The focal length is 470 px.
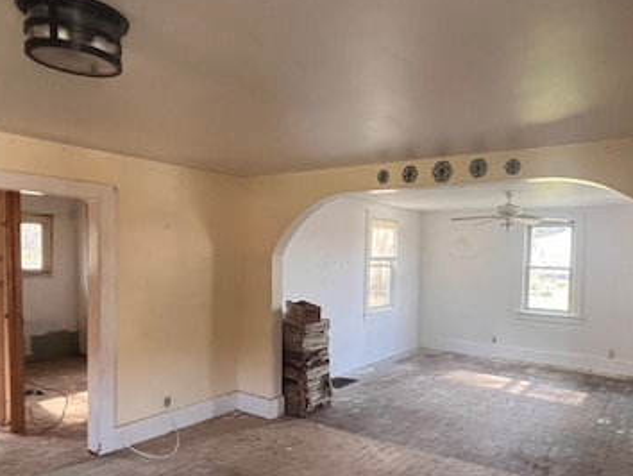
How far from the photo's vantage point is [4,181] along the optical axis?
3.54 meters

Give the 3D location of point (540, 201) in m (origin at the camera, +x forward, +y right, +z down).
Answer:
(5.68, 2.92, -0.47)

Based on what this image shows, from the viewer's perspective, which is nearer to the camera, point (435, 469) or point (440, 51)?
point (440, 51)

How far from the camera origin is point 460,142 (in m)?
2.98

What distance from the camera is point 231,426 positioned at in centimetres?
438

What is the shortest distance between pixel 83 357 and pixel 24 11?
7.15m

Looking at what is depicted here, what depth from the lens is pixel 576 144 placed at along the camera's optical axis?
278 centimetres

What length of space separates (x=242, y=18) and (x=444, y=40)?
66 cm

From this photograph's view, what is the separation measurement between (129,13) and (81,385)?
18.1ft

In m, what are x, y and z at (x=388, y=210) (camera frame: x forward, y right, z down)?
(7.15, 1.17, -0.40)

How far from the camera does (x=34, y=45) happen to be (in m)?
1.62

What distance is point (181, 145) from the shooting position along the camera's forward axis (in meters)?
3.59

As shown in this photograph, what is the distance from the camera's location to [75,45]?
5.29ft

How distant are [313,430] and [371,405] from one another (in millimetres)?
903

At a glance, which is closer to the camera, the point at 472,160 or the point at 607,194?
the point at 472,160

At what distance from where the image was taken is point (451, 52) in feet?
5.62

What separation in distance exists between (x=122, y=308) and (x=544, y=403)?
14.0 ft

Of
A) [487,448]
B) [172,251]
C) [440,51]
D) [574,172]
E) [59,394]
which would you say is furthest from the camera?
[59,394]

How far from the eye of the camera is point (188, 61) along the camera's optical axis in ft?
6.58

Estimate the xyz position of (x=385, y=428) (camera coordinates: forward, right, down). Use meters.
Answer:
(4.18, 0.66, 1.77)

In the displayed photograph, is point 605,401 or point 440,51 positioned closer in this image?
point 440,51

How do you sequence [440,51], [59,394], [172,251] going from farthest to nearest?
[59,394]
[172,251]
[440,51]

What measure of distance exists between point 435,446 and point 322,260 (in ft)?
9.20
